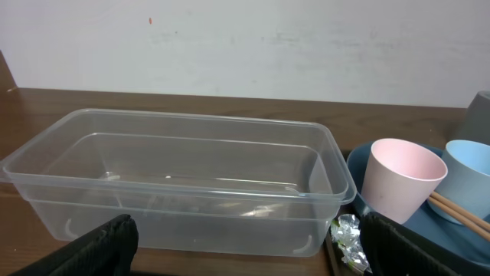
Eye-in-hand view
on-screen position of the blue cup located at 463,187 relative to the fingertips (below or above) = above
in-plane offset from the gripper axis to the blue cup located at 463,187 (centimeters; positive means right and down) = (+24.0, +9.6)
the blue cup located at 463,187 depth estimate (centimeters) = 27.2
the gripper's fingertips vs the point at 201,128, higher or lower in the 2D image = lower
